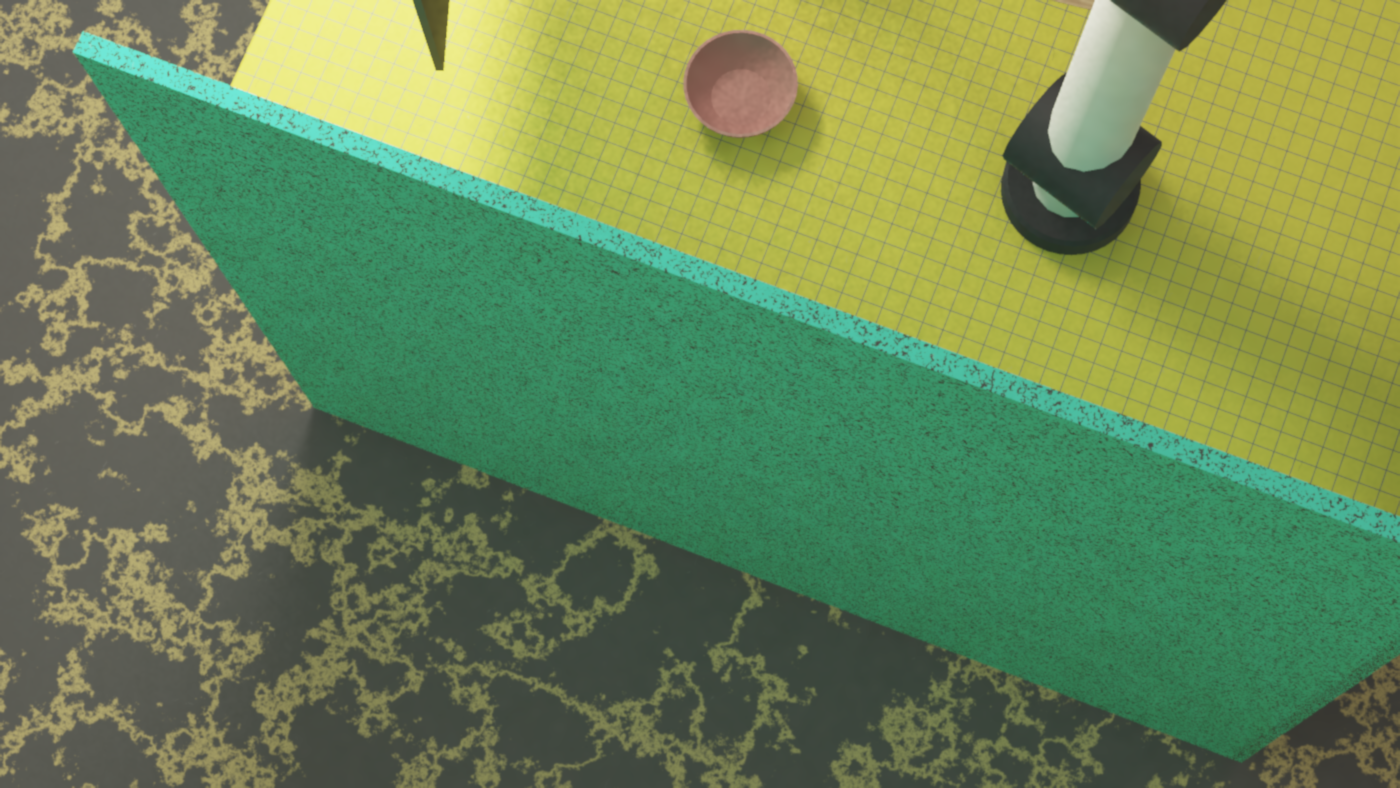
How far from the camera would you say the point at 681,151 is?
2524mm

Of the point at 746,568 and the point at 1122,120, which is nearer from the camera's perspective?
the point at 1122,120

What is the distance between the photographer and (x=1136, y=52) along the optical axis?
6.968 ft

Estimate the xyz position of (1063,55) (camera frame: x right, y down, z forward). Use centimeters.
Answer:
(35.6, -33.1, 253.9)

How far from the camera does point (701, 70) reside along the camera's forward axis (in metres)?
2.523

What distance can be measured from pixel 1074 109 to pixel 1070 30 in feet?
1.002

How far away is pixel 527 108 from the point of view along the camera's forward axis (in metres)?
2.539

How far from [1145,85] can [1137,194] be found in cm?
28.9

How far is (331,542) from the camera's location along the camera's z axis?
129.10 inches

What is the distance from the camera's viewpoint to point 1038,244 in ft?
8.126

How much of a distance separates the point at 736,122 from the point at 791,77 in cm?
7.0

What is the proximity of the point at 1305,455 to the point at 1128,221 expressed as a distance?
0.276 meters

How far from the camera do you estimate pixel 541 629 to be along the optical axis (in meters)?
3.243

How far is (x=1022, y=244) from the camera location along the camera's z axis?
2490 millimetres

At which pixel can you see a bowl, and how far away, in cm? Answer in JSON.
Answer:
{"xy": [740, 83], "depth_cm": 253.6}

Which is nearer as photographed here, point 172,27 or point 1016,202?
point 1016,202

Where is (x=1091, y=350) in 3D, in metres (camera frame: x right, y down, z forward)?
(0.371, -0.041, 2.461)

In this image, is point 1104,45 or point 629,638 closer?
point 1104,45
